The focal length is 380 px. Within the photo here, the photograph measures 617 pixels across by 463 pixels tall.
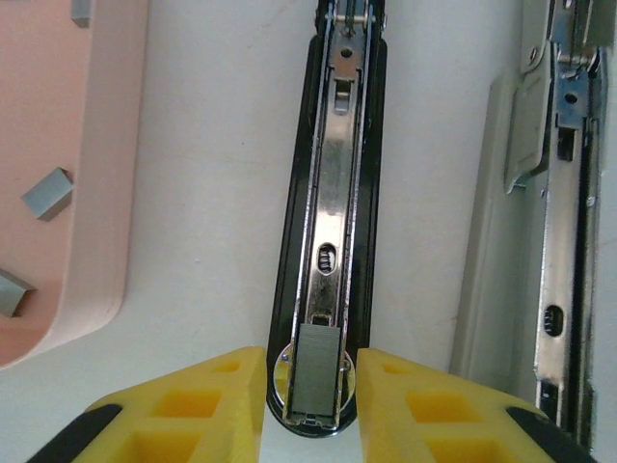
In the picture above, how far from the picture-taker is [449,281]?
141 mm

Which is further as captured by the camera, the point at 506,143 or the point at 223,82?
the point at 223,82

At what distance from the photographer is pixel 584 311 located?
0.108m

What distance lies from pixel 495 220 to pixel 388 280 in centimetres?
4.3

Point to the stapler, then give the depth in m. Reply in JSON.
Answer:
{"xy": [333, 174], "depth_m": 0.122}

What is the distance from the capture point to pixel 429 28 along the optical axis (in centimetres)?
15.7

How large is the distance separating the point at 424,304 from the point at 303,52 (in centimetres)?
11.4

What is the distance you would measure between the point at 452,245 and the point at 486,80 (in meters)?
0.069

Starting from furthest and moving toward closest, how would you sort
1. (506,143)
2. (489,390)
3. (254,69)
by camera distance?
(254,69), (506,143), (489,390)

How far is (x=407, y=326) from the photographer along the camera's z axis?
140 mm

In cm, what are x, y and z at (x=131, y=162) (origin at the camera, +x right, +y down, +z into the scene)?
(-7.0, -2.8, 15.1)

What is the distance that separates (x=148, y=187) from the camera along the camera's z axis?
0.156 metres

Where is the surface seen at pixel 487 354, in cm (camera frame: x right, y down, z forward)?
(6.2, 4.2, 13.0)

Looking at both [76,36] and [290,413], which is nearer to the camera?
[290,413]

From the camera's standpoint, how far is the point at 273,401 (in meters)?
0.132

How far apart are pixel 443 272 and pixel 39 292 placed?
0.523 ft

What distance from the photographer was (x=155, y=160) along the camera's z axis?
0.158m

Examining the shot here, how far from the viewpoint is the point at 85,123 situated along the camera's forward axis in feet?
0.372

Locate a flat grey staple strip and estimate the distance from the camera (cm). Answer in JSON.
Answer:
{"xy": [315, 386], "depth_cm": 10.9}
